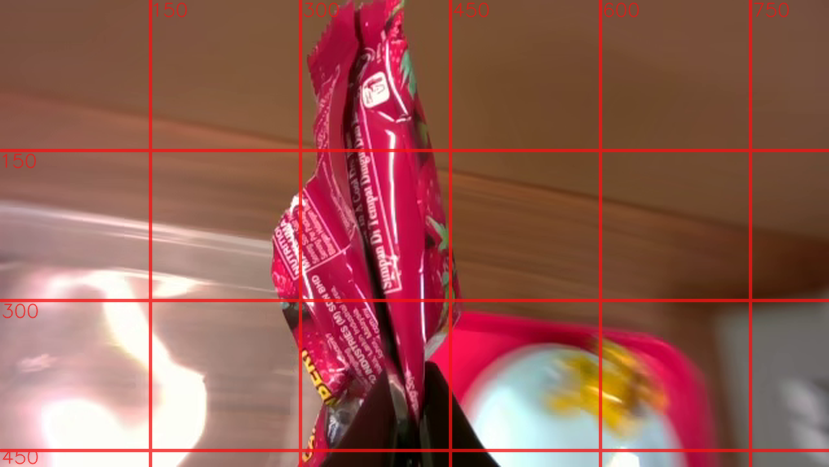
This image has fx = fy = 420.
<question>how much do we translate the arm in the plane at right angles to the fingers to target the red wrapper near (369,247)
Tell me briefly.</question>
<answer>Move 8 mm left and 33 mm up.</answer>
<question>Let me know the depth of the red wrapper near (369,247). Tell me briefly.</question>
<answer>Estimated at 83 mm.</answer>
